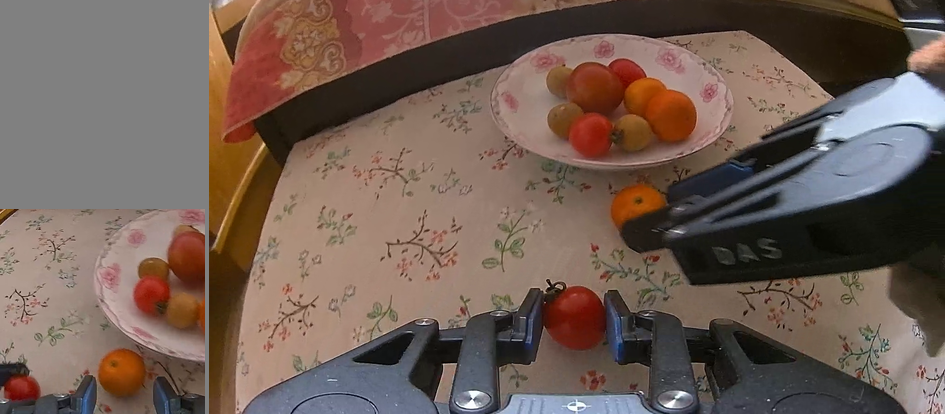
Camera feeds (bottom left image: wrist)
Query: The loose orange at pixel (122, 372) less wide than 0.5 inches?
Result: No
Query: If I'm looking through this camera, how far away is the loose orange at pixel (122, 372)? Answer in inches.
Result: Maybe 6.5 inches.
